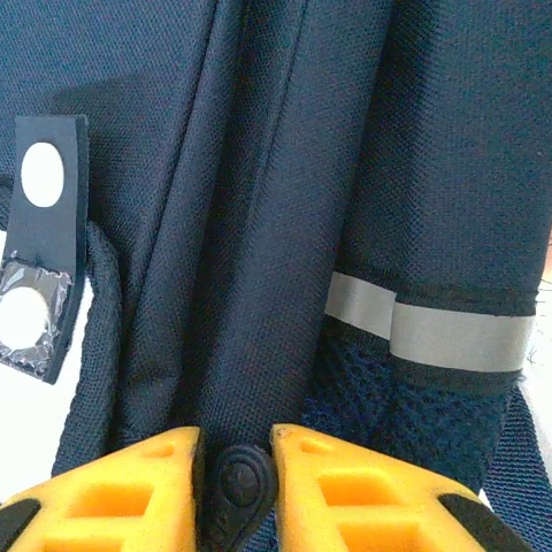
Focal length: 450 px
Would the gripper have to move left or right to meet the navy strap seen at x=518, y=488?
Right
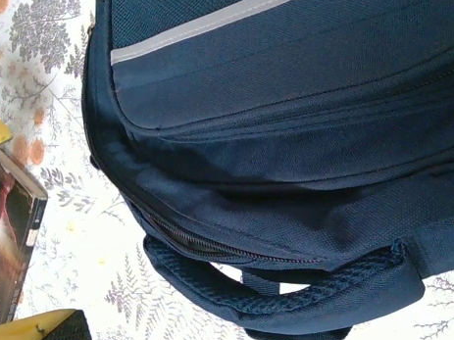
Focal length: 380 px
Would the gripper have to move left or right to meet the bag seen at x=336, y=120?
Right
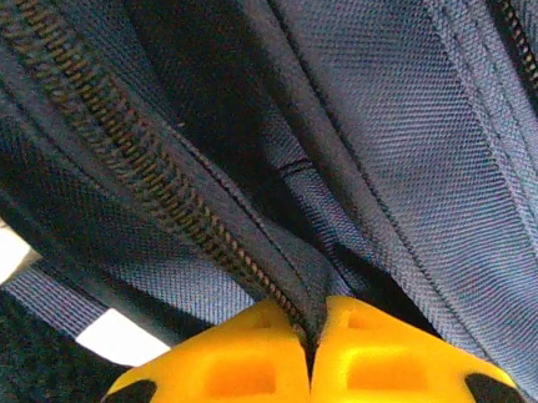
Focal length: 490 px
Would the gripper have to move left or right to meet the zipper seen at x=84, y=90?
Left
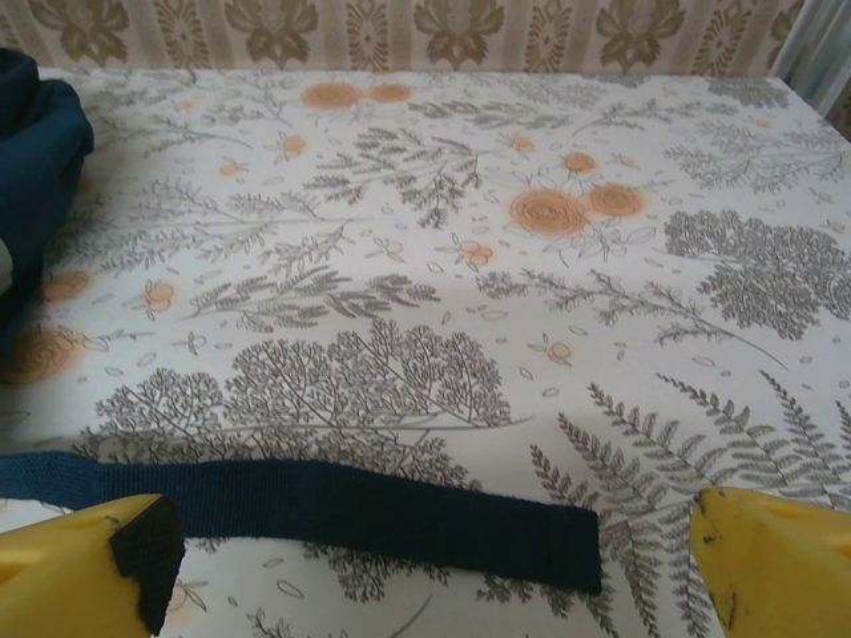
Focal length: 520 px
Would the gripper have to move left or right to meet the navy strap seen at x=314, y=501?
Left
